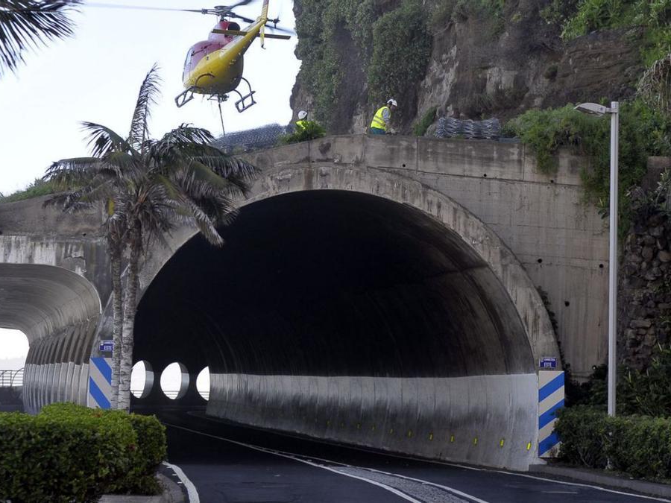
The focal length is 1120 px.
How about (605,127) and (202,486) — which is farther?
(605,127)

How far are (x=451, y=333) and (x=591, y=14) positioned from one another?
16275mm

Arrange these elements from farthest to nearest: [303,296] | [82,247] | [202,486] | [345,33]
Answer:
[345,33], [303,296], [82,247], [202,486]

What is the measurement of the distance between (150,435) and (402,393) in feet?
59.6

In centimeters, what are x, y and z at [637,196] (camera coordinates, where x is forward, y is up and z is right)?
(2803, 137, 749)

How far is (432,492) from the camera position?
62.0 ft

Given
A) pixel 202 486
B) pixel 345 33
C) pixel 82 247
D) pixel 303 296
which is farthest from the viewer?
pixel 345 33

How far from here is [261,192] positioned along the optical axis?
2699cm

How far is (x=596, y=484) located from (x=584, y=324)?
7.62m

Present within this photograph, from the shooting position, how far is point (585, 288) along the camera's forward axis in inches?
1130

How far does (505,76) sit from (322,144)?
64.7 ft

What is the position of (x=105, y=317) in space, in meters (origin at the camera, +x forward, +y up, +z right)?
(25.62, -1.52, -5.25)

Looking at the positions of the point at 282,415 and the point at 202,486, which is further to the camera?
the point at 282,415

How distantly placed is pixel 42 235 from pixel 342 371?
52.7 feet

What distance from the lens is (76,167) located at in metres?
24.0

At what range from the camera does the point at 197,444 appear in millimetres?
35692

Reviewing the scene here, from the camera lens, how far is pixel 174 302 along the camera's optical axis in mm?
49967

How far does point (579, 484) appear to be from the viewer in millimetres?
21410

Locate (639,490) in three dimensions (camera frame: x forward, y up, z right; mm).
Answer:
(20109, -4263, 5410)

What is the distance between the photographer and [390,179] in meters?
27.0

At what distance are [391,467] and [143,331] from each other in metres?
35.8

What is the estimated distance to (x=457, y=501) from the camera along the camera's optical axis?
57.0 ft

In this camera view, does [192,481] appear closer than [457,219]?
Yes
